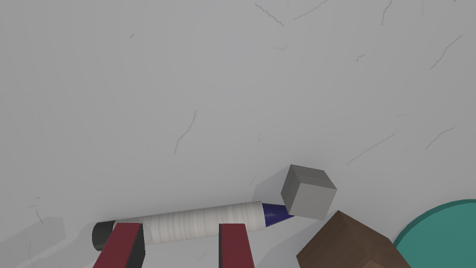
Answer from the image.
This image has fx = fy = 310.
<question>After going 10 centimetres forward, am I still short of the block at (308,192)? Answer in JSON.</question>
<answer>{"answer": false}</answer>
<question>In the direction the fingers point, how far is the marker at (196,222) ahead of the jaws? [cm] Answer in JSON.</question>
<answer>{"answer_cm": 4.9}</answer>
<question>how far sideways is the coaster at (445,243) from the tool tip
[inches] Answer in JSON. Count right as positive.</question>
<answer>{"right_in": 6.5}</answer>
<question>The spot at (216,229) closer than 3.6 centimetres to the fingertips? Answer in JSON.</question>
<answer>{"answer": false}</answer>
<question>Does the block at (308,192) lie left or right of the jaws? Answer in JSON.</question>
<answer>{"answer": "right"}</answer>
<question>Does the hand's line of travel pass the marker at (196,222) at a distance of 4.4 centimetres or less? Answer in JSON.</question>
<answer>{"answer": true}</answer>
